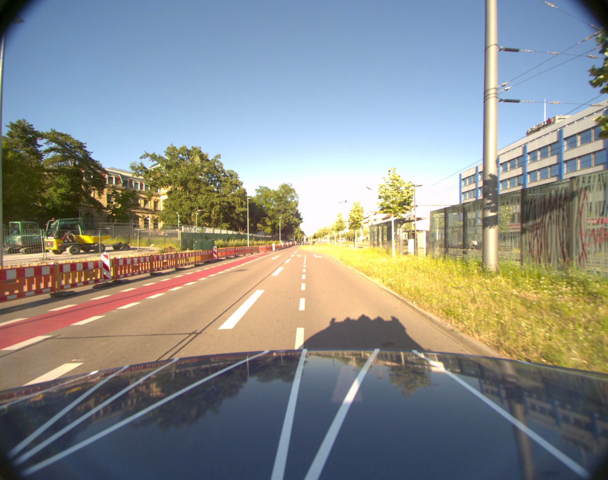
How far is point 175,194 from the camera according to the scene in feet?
141

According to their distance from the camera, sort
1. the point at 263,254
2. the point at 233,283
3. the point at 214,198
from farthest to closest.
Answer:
the point at 214,198 > the point at 263,254 > the point at 233,283

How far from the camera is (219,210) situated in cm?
4296

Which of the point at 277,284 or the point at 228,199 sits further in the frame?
the point at 228,199

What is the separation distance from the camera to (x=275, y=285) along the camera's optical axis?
8135 millimetres

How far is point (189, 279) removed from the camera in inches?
407

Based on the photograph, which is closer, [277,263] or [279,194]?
[277,263]

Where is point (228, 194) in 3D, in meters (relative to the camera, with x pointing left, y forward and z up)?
(18.65, 51.70, 11.58)

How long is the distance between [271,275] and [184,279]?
4130 millimetres

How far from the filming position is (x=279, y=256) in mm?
23044

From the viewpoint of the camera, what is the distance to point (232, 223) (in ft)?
166

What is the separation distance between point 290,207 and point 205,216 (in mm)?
33438

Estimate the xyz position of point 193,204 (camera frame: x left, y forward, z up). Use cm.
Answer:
(2162, 4117, 723)

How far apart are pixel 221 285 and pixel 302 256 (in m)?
14.5

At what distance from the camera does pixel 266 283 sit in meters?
8.64

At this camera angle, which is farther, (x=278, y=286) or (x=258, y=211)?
(x=258, y=211)

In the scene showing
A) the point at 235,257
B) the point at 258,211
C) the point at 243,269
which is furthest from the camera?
the point at 258,211

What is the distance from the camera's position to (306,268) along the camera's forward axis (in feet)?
41.8

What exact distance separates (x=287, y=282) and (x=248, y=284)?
1593mm

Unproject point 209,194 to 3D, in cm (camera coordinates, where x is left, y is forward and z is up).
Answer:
(2056, 4596, 1030)

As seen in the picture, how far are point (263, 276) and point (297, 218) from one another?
7028cm

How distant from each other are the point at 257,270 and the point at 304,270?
2.91 meters

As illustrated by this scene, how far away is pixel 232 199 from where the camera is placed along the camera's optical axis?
47134 mm
